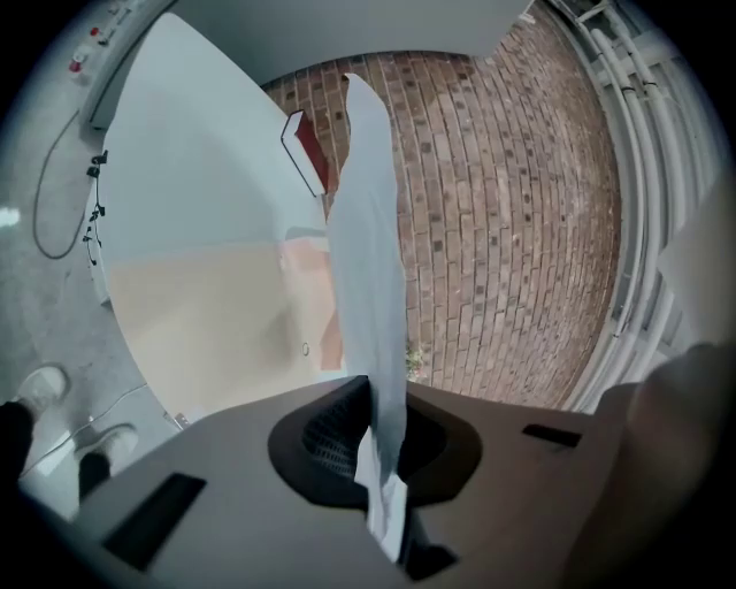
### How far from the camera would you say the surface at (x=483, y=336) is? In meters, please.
approx. 0.782 meters

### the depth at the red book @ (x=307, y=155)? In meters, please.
approx. 0.398 meters

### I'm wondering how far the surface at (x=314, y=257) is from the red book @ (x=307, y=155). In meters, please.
approx. 0.296 meters

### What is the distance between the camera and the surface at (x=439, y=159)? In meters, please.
approx. 0.545 meters

